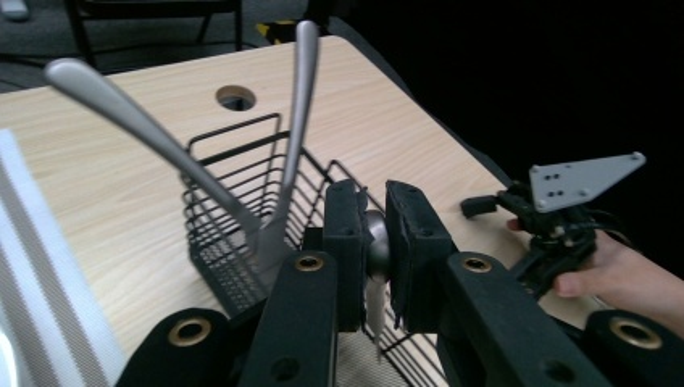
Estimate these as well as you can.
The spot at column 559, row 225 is 108 mm above the table.
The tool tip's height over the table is 211 mm.
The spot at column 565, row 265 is 74 mm above the table.
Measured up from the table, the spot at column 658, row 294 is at 88 mm.
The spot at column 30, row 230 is 0 mm above the table.
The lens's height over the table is 300 mm.
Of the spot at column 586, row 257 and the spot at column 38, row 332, the spot at column 586, row 257 is higher.
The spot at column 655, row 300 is 84 mm above the table.
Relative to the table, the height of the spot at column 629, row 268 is 88 mm.
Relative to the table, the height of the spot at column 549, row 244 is 77 mm.
